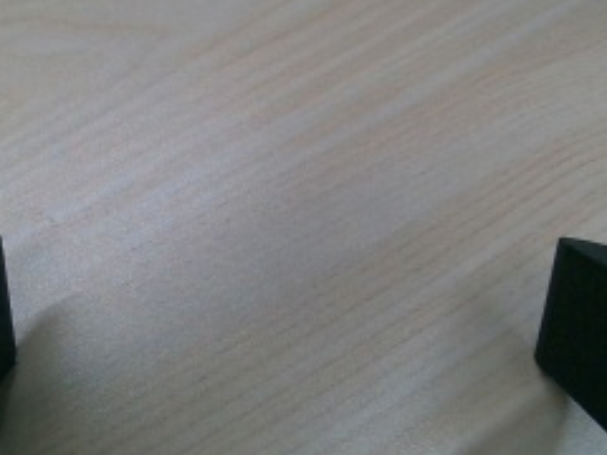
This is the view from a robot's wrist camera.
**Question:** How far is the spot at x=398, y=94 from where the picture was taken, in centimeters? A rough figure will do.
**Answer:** 16

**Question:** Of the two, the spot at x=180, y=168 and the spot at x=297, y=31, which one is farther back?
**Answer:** spot at x=297, y=31

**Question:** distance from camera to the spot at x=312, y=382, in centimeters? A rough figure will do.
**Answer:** 13

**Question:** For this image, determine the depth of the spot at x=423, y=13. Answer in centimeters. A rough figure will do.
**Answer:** 18

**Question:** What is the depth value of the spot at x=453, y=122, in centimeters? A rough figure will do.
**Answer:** 16

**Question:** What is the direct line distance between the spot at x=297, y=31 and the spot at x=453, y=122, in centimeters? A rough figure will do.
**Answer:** 5

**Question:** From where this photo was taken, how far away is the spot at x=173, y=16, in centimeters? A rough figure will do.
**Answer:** 17

